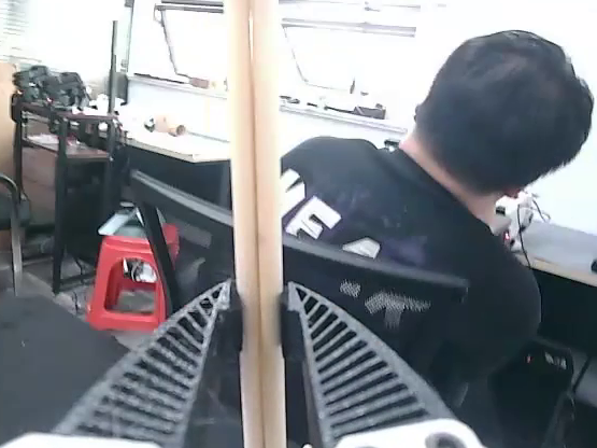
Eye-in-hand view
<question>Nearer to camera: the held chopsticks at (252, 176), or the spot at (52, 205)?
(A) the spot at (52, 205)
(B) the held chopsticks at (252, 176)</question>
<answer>(B)</answer>
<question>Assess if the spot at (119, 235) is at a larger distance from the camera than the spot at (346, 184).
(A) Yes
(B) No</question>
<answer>(A)</answer>
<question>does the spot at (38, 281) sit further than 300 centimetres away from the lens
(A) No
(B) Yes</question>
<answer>(A)</answer>
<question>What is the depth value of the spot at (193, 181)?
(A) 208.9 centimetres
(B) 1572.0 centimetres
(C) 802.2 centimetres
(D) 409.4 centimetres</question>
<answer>(A)</answer>
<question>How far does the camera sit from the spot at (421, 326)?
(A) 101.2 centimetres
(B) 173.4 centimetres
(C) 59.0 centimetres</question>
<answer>(C)</answer>
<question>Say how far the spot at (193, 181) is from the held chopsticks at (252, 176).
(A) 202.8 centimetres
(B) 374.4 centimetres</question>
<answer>(A)</answer>
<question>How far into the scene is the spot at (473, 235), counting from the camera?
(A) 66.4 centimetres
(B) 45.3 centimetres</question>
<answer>(A)</answer>
